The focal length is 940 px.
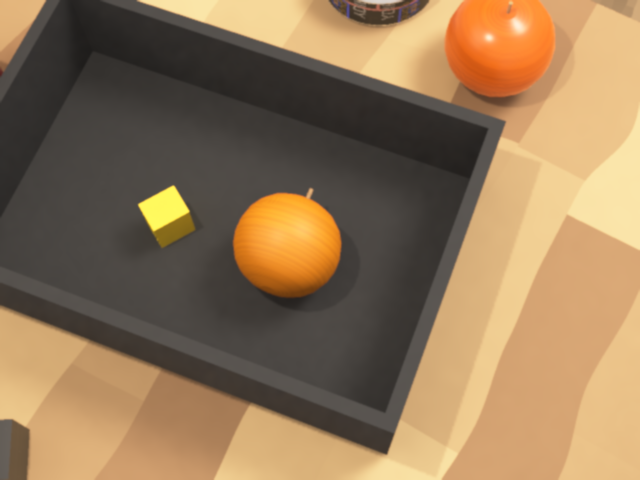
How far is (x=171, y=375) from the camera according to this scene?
586 millimetres

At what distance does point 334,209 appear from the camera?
24.50 inches

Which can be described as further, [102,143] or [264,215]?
[102,143]

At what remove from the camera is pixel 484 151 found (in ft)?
1.826

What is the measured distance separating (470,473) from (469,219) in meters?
0.153

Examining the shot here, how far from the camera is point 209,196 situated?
0.627 meters

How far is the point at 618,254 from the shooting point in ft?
2.006

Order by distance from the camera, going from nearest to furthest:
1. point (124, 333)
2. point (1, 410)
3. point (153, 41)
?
1. point (124, 333)
2. point (1, 410)
3. point (153, 41)

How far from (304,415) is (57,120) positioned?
0.272m

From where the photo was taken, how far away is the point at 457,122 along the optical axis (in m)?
0.570

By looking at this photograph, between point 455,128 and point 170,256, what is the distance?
20.0cm

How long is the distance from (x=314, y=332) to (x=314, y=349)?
0.011m

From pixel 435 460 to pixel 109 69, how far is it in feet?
1.144

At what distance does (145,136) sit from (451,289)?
0.232 m

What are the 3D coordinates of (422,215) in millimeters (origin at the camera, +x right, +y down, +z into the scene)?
(68, -16, 620)

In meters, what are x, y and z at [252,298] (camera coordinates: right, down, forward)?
(-0.043, 0.037, 0.600)

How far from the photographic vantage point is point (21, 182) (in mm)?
632

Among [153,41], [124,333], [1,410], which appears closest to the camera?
[124,333]

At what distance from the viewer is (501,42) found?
598mm

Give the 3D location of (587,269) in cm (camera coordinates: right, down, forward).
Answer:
(17.3, 1.9, 60.8)

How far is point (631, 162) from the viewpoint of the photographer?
0.636 m

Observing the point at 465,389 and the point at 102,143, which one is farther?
the point at 102,143
